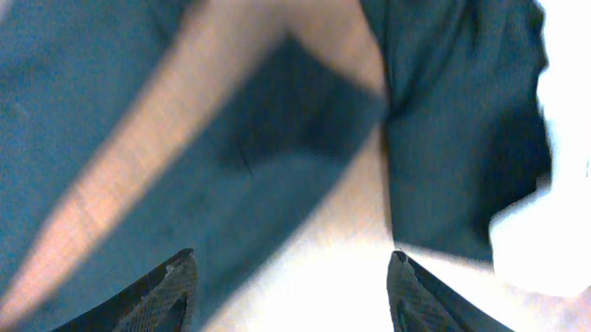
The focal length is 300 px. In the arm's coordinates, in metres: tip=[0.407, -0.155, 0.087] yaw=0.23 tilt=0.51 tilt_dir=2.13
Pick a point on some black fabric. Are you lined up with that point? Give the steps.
Black fabric: pixel (463, 49)
Going straight down, the gripper lands at: (321, 228)
Error right in the image ~ 0.076 m
Error up in the image ~ 0.098 m
Image right, in the arm's axes = (cos(yaw), sin(yaw)) = (cos(0.23), sin(0.23)) = (0.974, 0.228)
Image up, in the arm's axes = (-sin(yaw), cos(yaw)) = (-0.228, 0.974)
Move = error right * image right + error up * image up = 0.076 * (0.974, 0.228) + 0.098 * (-0.228, 0.974) = (0.052, 0.113) m
Target = tip + move = (0.407, -0.155) + (0.052, 0.113) = (0.459, -0.042) m
Length of the move = sqrt(0.052**2 + 0.113**2) = 0.124 m
Lined up (within 0.02 m)? 0.124 >= 0.02, so no
